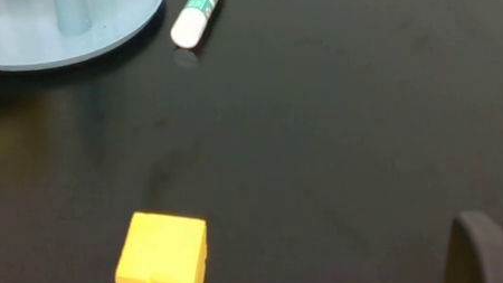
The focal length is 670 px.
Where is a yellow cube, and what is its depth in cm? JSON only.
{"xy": [162, 261], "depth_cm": 30.1}
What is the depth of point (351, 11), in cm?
52.8
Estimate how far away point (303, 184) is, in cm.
38.5
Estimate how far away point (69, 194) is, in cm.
37.5
